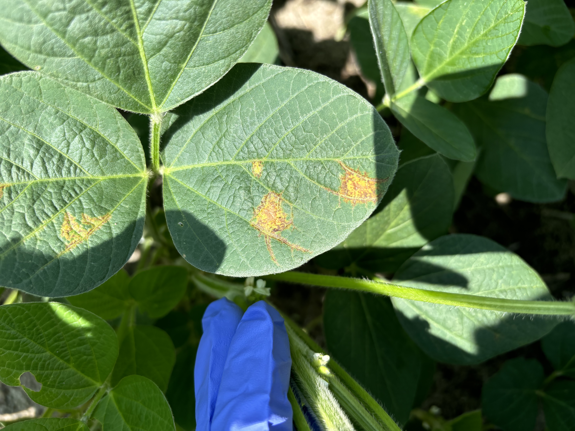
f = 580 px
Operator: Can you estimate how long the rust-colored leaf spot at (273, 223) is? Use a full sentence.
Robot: The estimate for the length of the rust-colored leaf spot at (273, 223) is 2.6cm.
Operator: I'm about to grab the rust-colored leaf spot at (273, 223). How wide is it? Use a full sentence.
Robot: Side to side, the width of the rust-colored leaf spot at (273, 223) is about 1.4cm.
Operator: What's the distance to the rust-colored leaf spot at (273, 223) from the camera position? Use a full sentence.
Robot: The rust-colored leaf spot at (273, 223) has a depth from the camera of 21.8cm.
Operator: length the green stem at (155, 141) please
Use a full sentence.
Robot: End to end, the green stem at (155, 141) spans about 2.3cm.
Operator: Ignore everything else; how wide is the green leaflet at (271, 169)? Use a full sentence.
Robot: The real width of the green leaflet at (271, 169) is roughly 7.6cm.
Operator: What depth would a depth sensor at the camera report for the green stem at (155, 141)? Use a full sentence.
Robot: Measured from the camera, the green stem at (155, 141) is 22.3cm away.
